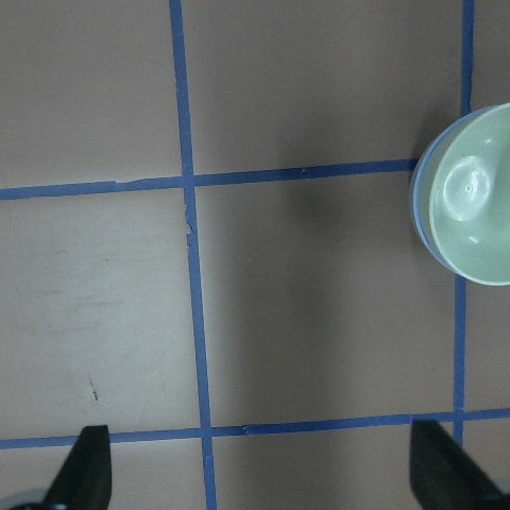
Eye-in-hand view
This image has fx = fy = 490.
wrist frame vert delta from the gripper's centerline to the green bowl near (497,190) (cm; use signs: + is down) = -8
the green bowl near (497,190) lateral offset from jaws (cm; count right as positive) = 23
